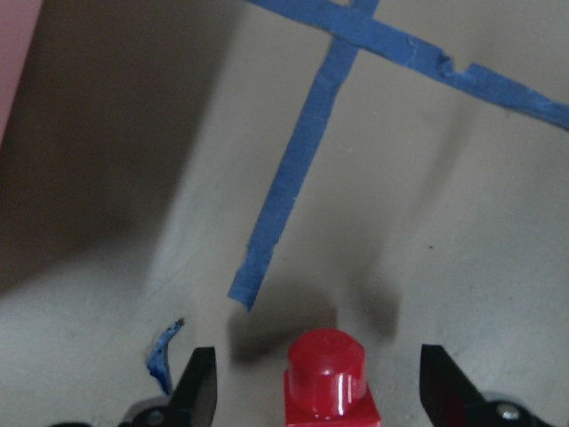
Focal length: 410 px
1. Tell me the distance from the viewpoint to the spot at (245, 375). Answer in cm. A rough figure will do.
16 cm
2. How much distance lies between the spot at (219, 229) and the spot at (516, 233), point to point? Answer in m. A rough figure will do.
0.11 m
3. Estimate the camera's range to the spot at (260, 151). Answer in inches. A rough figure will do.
6 in
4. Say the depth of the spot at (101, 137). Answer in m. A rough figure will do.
0.14 m
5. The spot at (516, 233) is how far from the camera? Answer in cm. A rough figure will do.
15 cm
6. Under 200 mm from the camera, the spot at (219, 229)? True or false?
true
